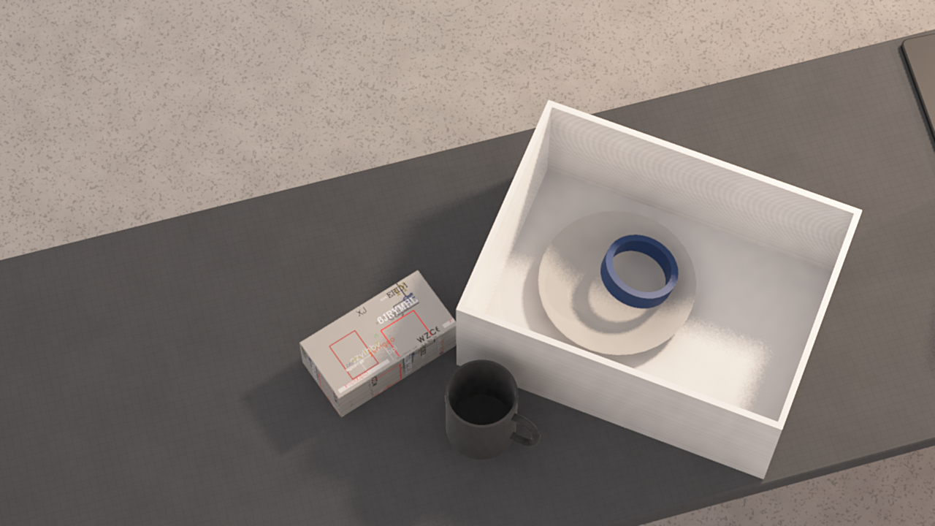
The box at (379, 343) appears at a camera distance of 268 centimetres.
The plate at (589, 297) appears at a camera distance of 277 centimetres.
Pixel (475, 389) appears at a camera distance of 270 centimetres.
